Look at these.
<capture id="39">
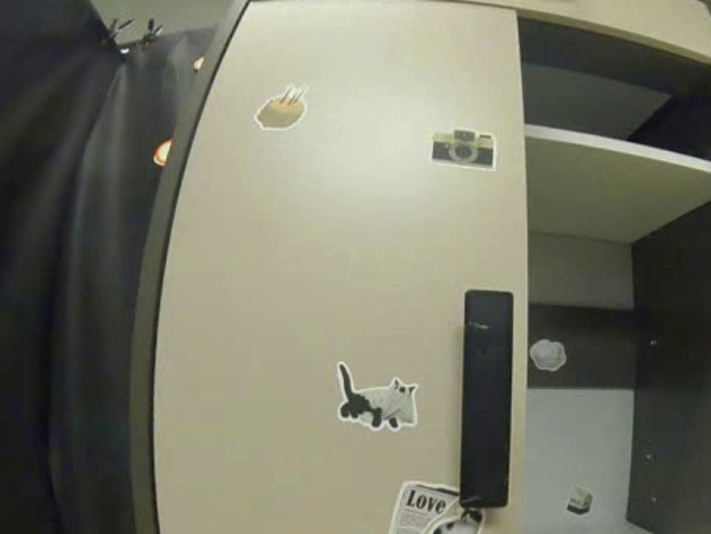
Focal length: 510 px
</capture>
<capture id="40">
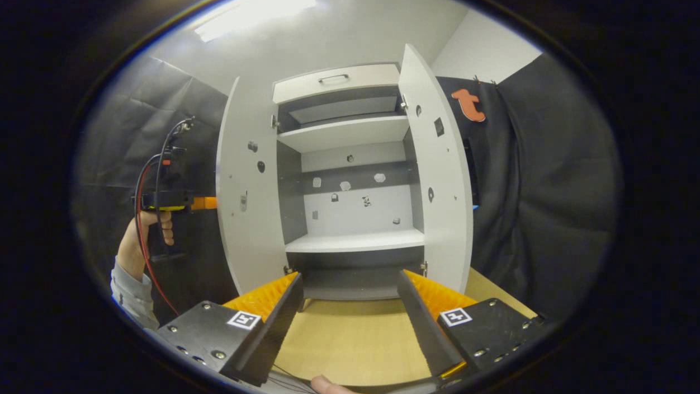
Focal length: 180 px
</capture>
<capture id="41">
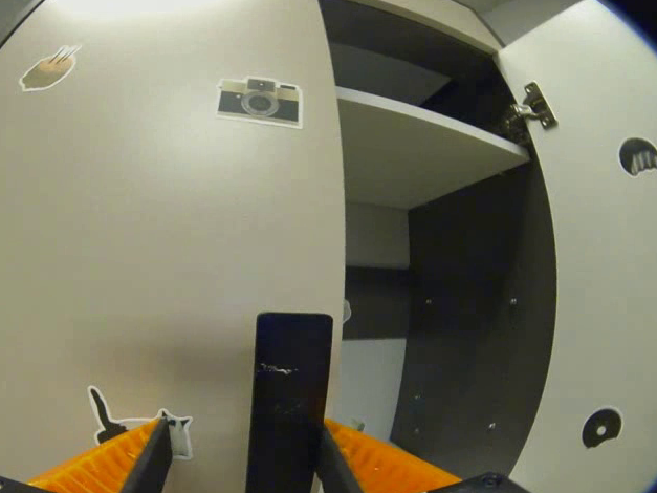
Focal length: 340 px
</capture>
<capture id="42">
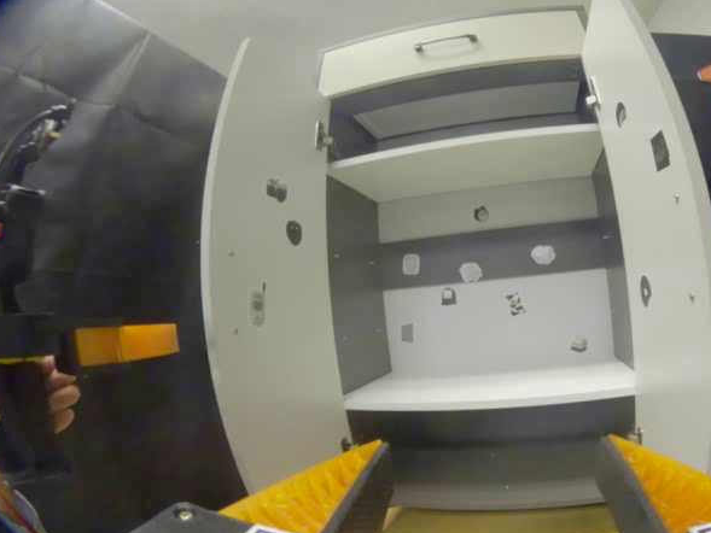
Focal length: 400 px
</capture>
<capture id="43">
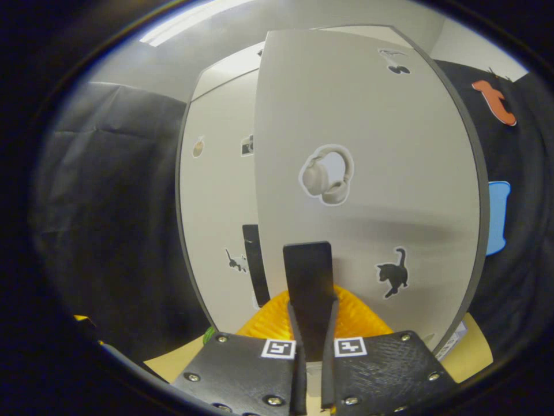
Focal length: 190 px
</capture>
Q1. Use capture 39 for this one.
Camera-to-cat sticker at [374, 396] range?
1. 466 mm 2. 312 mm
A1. 2. 312 mm

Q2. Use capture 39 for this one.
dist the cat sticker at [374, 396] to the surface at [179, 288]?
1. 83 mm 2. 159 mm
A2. 2. 159 mm

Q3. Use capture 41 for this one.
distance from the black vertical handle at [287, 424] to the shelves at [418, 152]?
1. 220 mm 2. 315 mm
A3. 2. 315 mm

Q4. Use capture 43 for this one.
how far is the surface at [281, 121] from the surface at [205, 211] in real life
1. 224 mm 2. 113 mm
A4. 1. 224 mm

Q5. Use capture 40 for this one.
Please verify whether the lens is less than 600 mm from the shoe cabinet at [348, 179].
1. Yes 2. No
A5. 2. No

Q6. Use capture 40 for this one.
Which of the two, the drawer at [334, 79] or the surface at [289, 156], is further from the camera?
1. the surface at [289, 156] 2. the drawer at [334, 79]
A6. 1. the surface at [289, 156]

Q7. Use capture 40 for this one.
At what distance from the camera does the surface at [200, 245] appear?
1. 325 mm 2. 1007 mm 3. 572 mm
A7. 3. 572 mm

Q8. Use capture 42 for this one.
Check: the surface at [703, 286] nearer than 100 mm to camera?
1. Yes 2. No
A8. 2. No

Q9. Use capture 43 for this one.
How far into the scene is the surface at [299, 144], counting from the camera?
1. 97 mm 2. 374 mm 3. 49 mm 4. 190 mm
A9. 4. 190 mm

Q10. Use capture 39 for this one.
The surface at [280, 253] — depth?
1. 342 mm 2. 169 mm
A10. 1. 342 mm

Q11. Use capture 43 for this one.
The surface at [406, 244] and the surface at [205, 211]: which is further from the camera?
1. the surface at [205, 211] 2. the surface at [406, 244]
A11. 1. the surface at [205, 211]

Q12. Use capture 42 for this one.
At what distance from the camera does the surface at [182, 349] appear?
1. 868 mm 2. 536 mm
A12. 1. 868 mm

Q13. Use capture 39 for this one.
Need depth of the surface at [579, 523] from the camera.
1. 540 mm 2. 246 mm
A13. 1. 540 mm

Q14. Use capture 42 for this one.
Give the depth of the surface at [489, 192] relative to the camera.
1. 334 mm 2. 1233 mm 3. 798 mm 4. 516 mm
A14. 3. 798 mm

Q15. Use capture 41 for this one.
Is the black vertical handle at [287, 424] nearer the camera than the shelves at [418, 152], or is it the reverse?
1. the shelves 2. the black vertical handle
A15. 2. the black vertical handle

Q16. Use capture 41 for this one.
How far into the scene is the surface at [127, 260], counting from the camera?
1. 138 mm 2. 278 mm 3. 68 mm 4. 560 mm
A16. 1. 138 mm

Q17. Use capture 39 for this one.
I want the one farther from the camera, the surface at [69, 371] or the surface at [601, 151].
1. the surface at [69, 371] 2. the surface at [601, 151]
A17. 1. the surface at [69, 371]

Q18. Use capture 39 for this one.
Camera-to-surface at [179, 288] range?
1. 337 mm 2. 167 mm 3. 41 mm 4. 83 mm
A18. 1. 337 mm

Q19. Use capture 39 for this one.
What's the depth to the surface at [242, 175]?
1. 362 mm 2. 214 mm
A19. 1. 362 mm

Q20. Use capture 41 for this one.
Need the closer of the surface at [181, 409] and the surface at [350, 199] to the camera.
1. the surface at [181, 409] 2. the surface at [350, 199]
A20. 1. the surface at [181, 409]

